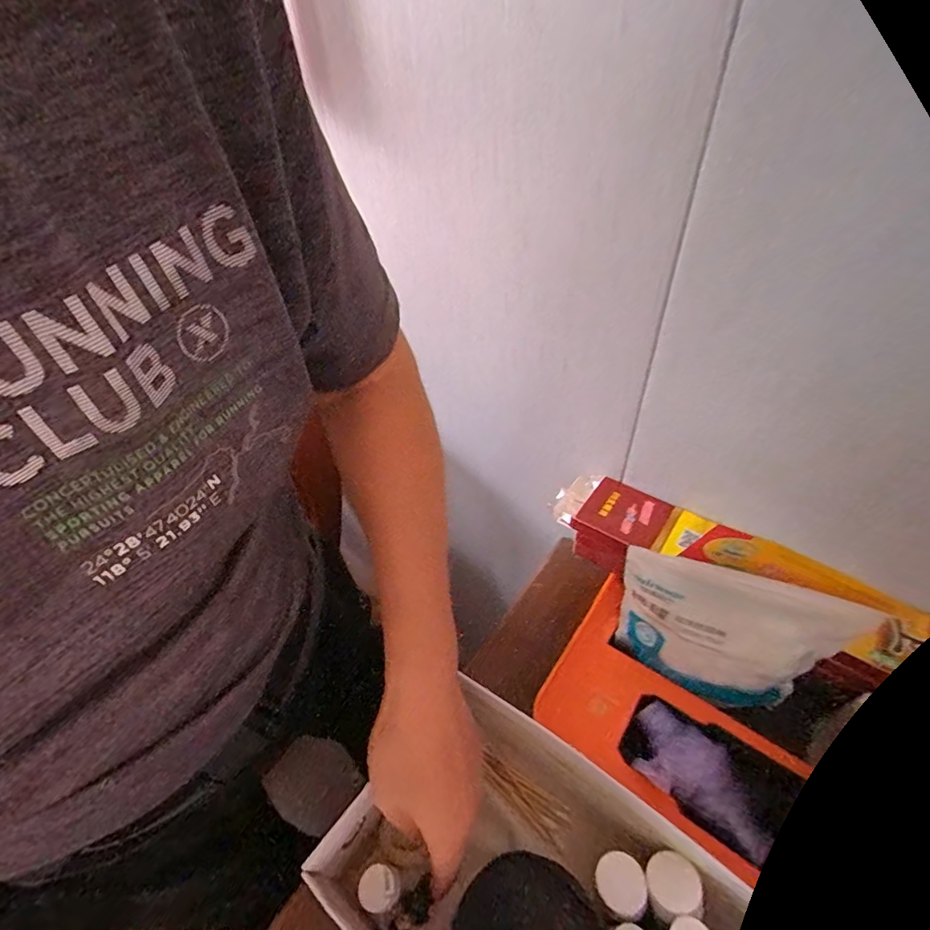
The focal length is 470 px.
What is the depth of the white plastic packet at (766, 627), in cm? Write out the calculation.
Edges: (626, 553), (884, 620)
Real size ~ 20.4 cm
Apparent size = sqrt((884 - 626)**2 + (620 - 553)**2) = 267 px
Distance = focal length * real size / apparent size = 470 * 20.4 / 267 = 35.9 cm
